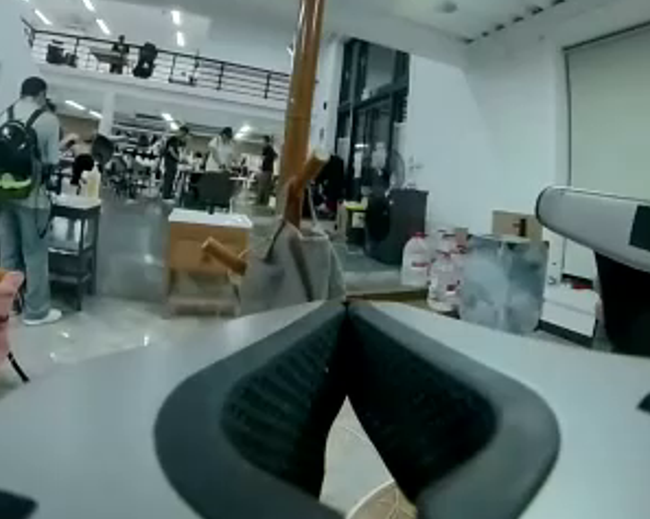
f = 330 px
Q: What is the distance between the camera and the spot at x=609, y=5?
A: 1687 mm.
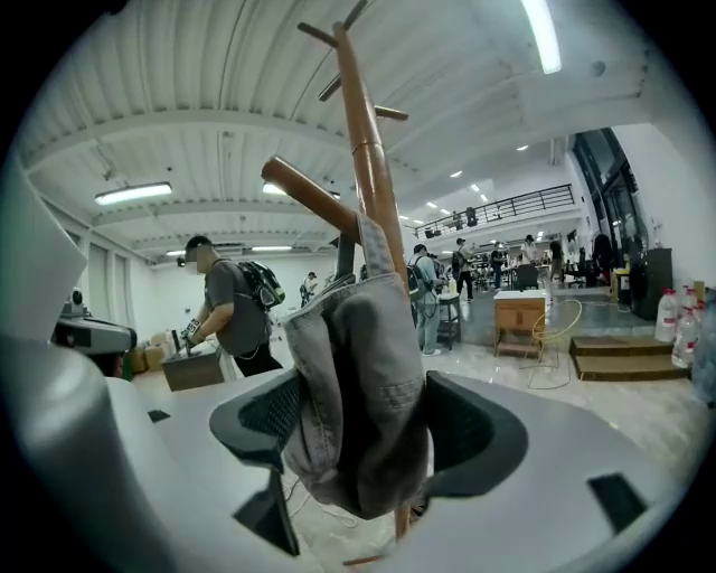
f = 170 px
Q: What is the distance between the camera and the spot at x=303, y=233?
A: 5064 mm.
